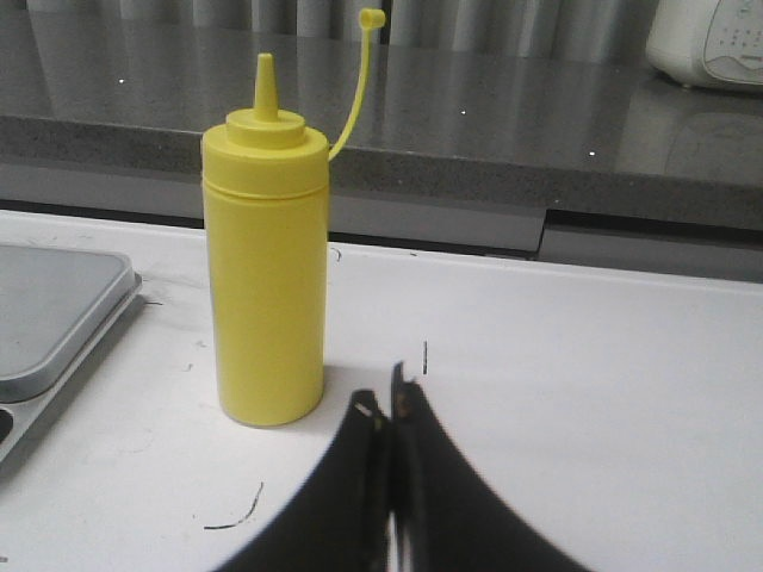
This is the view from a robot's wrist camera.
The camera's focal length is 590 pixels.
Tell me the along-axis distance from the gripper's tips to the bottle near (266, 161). 16.4cm
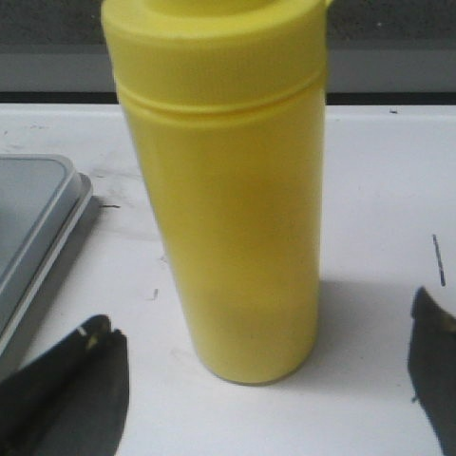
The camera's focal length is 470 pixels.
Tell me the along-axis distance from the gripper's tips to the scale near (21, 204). 15.0cm
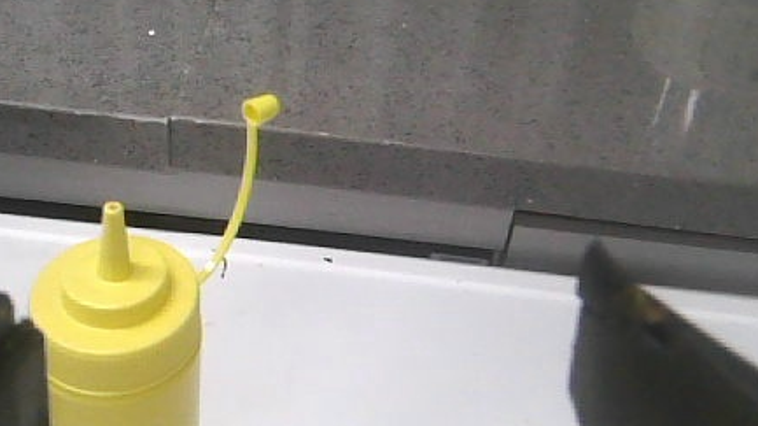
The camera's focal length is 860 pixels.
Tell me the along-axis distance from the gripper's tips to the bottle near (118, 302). 15.1cm
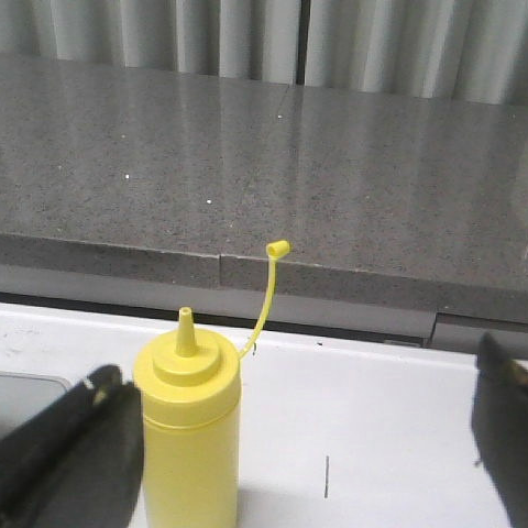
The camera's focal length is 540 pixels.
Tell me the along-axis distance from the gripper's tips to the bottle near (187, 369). 15.3cm
